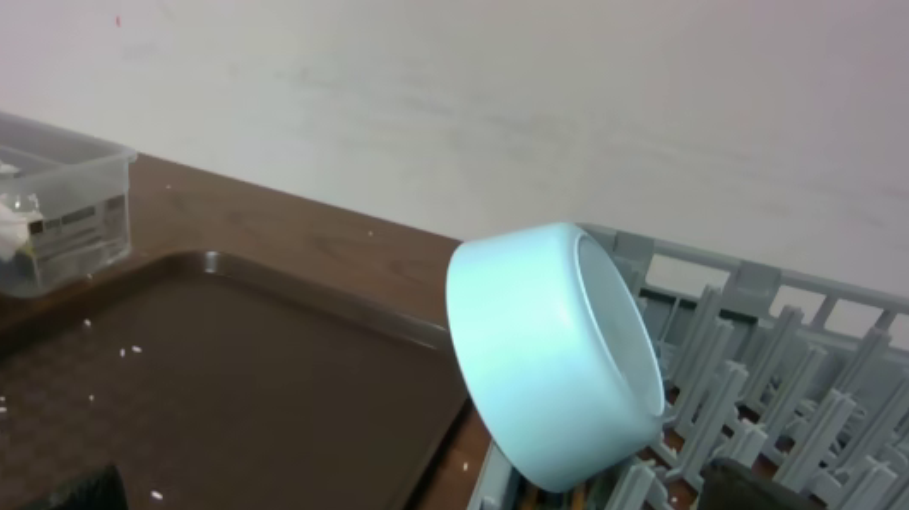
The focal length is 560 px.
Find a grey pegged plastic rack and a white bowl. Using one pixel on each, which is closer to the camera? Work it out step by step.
Grey pegged plastic rack: pixel (836, 409), depth ≈ 29.0 cm
White bowl: pixel (557, 361), depth ≈ 19.7 cm
Compare the depths: 19.7 < 29.0
Closer: white bowl
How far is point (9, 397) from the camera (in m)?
0.332
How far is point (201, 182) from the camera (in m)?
0.705
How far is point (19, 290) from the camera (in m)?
0.421
